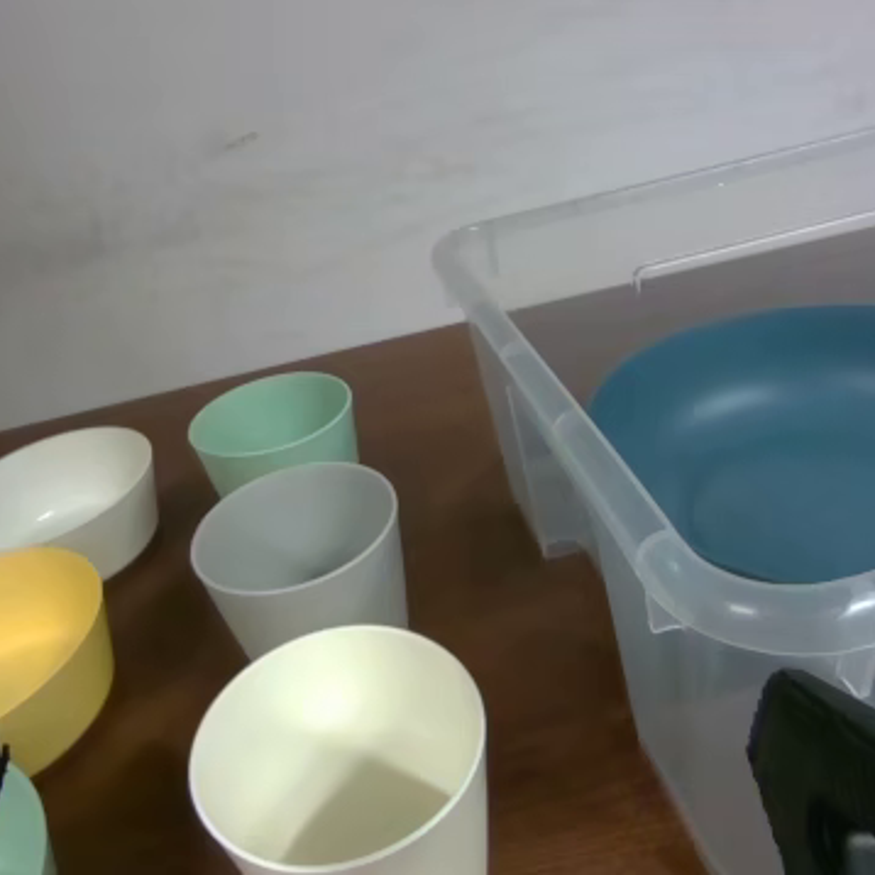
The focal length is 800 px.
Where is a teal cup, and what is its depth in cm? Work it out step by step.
Location: (274, 424)
Endpoints: (197, 449), (350, 408)
Apparent span = sqrt((350 - 197)^2 + (449 - 408)^2) = 158 px
Actual span ≈ 7.5 cm
Distance = focal length * actual span / apparent span = 800 * 7.5 / 158 = 38.0 cm
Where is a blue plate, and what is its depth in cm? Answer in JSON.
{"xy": [846, 438], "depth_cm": 35.9}
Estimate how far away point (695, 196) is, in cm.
36.9
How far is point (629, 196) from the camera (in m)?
0.364
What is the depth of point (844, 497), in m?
0.337
